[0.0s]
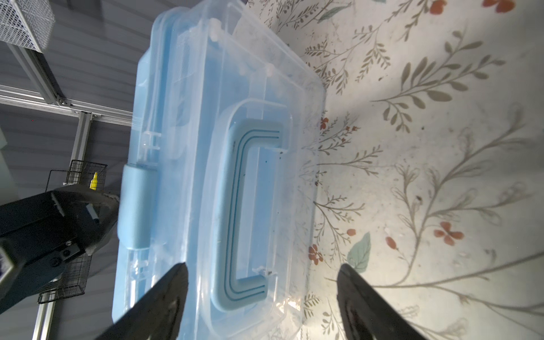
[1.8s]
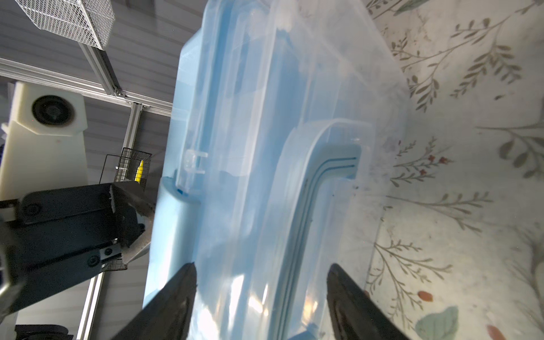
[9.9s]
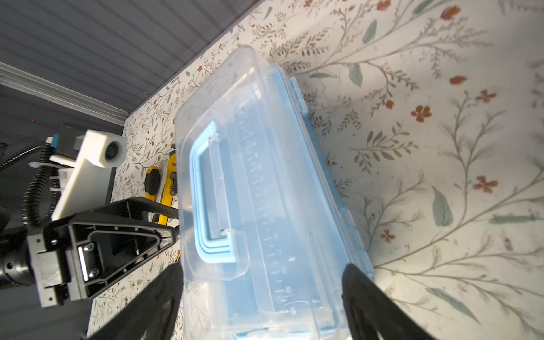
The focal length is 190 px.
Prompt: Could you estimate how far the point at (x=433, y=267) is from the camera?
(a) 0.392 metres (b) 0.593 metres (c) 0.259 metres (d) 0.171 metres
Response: d

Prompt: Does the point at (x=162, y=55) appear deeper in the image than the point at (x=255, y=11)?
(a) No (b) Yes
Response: b

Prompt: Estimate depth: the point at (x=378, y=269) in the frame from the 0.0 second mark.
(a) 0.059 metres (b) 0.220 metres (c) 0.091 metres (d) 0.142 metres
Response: d

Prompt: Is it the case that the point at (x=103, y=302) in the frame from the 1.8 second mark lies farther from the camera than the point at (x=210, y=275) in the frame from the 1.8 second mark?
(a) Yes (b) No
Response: a

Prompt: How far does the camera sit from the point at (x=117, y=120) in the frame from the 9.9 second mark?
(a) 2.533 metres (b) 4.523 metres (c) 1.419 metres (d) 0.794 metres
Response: d

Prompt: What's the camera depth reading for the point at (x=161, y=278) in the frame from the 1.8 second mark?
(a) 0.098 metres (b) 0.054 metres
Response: a

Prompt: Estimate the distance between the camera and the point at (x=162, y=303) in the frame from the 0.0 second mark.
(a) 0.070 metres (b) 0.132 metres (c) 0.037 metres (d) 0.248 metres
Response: a

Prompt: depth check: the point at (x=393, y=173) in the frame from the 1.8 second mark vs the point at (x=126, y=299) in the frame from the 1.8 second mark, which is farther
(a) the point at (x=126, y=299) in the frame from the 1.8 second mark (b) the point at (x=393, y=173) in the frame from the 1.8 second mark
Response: a

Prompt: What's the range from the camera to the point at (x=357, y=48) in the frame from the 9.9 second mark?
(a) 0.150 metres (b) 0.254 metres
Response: b

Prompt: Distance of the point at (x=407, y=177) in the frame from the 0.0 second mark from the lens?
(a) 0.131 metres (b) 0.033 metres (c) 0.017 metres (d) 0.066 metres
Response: a

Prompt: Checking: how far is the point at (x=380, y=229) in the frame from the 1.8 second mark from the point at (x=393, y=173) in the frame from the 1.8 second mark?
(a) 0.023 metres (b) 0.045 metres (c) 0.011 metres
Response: b

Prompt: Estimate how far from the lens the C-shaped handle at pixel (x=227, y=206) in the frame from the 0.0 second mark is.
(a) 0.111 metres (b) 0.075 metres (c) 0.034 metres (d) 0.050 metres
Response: a

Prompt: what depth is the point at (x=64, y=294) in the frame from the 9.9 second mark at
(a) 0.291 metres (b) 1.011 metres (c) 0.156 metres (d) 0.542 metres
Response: c

